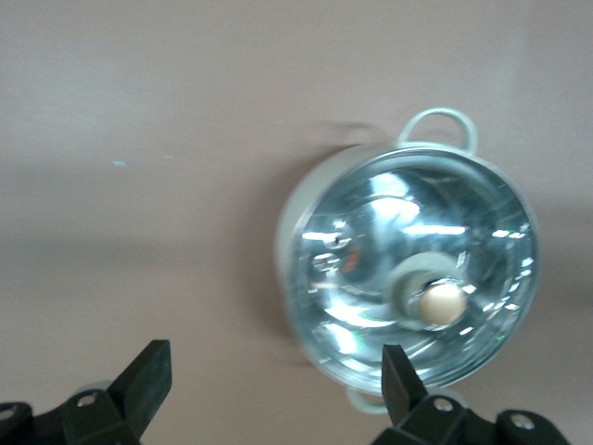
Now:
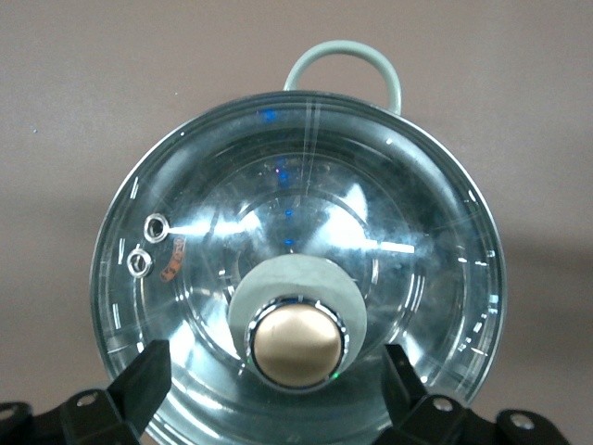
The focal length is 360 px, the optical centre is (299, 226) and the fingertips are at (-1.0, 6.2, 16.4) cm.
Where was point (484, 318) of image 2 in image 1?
[518, 280]
